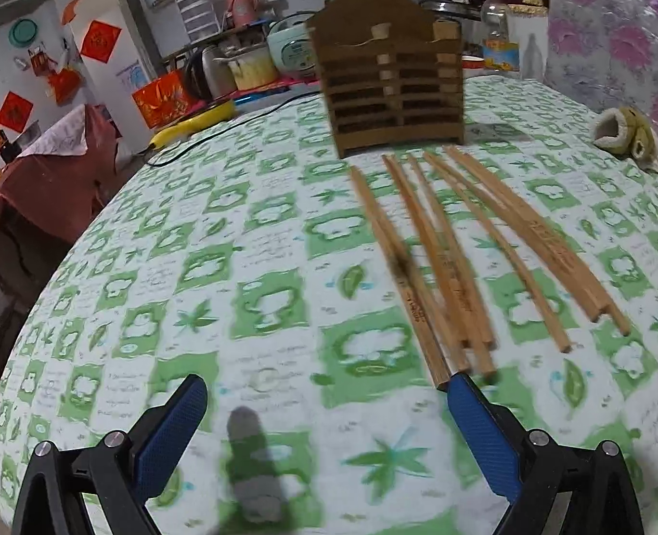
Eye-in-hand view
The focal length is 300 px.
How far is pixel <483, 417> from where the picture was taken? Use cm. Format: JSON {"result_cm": 7.5}
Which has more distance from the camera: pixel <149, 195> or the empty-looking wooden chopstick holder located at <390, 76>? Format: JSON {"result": "pixel <149, 195>"}
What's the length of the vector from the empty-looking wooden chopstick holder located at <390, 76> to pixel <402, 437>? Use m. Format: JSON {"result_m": 0.282}
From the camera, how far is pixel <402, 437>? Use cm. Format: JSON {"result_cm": 9.7}
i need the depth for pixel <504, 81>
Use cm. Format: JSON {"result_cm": 51.3}
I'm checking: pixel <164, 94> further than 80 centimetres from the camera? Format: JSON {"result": true}
